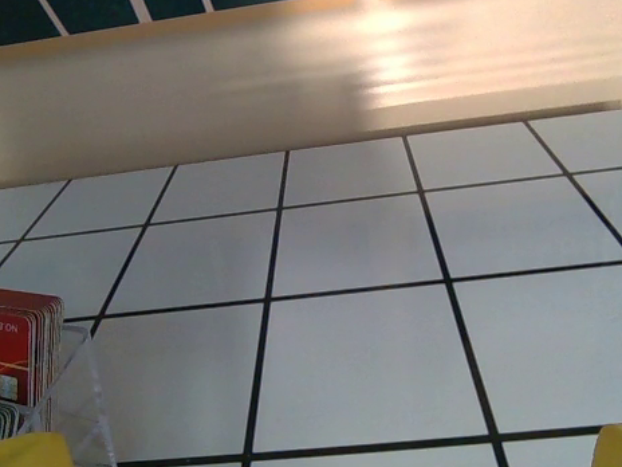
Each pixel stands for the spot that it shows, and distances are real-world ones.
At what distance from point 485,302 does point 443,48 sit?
0.877 feet

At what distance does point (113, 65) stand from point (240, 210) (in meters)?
0.194

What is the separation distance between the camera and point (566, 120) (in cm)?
43.4

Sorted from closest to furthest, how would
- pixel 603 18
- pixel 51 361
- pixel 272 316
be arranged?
pixel 51 361 < pixel 272 316 < pixel 603 18

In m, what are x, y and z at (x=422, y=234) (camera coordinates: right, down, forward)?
(0.069, 0.001, 0.327)

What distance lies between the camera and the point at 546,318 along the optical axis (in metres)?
0.253

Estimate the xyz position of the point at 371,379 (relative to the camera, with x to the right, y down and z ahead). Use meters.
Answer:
(0.028, 0.066, 0.238)

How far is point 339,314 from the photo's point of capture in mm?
278

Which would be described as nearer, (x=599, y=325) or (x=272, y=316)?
(x=599, y=325)

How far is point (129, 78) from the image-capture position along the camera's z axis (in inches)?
18.63

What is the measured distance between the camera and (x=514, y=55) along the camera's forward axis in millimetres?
456

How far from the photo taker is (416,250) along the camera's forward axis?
1.034 feet

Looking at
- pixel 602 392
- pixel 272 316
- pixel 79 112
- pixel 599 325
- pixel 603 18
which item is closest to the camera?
pixel 602 392

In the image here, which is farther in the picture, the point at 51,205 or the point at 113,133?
the point at 113,133

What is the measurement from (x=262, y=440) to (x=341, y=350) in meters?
0.059

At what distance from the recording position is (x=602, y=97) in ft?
1.546

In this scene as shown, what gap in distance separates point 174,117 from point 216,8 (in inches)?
4.02

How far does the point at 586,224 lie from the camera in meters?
0.312

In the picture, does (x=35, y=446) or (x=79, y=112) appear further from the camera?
(x=79, y=112)

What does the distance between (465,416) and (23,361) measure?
171mm

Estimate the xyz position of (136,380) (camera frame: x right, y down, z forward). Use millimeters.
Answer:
(-87, 73, 259)

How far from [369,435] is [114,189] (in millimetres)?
326

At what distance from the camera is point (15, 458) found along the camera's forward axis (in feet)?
0.258
